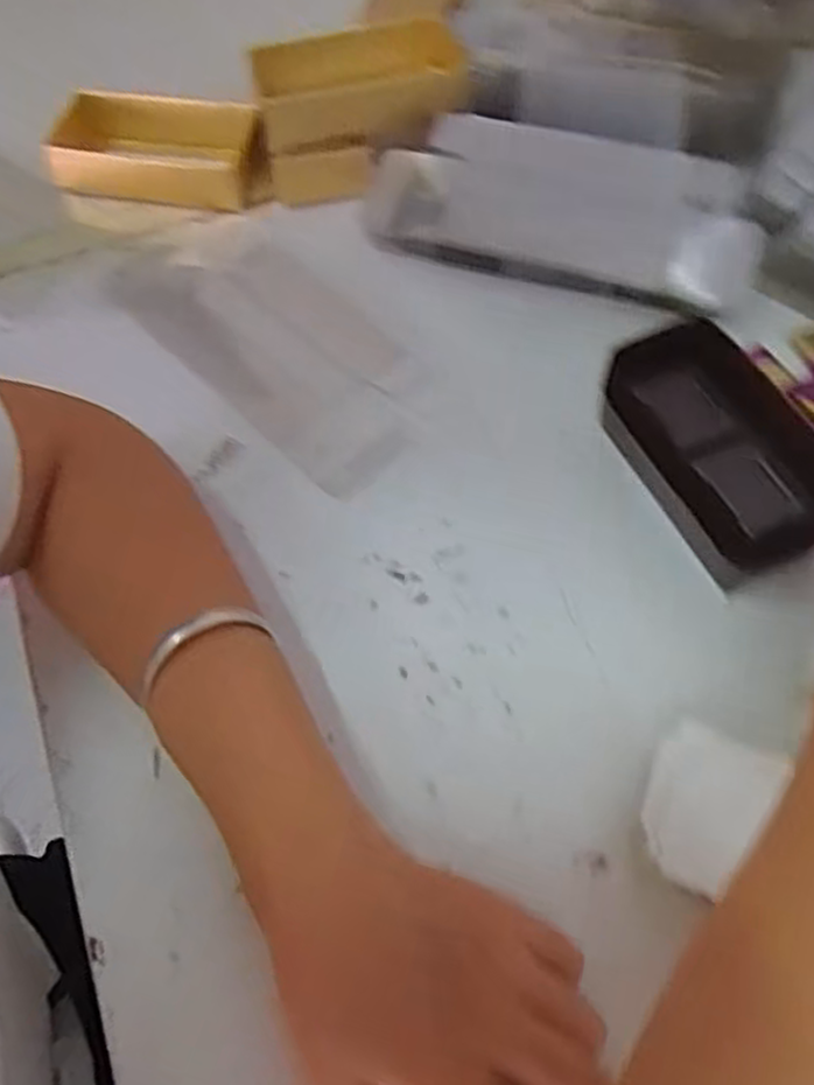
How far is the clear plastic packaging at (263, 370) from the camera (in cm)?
46.2
